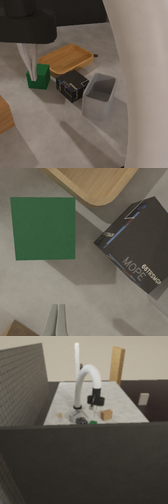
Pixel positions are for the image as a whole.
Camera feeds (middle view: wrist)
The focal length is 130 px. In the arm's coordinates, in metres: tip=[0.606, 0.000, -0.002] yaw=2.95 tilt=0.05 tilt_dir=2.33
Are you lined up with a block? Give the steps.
Block: pixel (43, 227)
Going straight down, the gripper lands at: (60, 278)
Gap right in the image: about -0.010 m
Gap up in the image: about 0.069 m
Image right, in the arm's axes = (cos(yaw), sin(yaw)) = (cos(2.95), sin(2.95)) = (-0.982, 0.190)
Image up, in the arm's axes = (-sin(yaw), cos(yaw)) = (-0.190, -0.982)
Move = gap right * image right + gap up * image up = -0.010 * (-0.982, 0.190) + 0.069 * (-0.190, -0.982) = (-0.003, -0.070) m
Goal = tip + move = (0.606, 0.000) + (-0.003, -0.070) = (0.603, -0.070) m
Distance to move = sqrt((-0.003)^2 + (-0.070)^2) = 0.070 m
Lined up (within 0.02 m)? 0.070 >= 0.02, so no
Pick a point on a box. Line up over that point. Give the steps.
Box: pixel (144, 243)
Going straight down, the gripper lands at: (60, 278)
Gap right in the image: about 0.088 m
Gap up in the image: about 0.052 m
Image right, in the arm's axes = (cos(yaw), sin(yaw)) = (cos(2.95), sin(2.95)) = (-0.982, 0.190)
Image up, in the arm's axes = (-sin(yaw), cos(yaw)) = (-0.190, -0.982)
Move = gap right * image right + gap up * image up = 0.088 * (-0.982, 0.190) + 0.052 * (-0.190, -0.982) = (-0.096, -0.034) m
Goal = tip + move = (0.606, 0.000) + (-0.096, -0.034) = (0.510, -0.034) m
Distance to move = sqrt((-0.096)^2 + (-0.034)^2) = 0.102 m
Already lined up (within 0.02 m)? 0.102 >= 0.02, so no
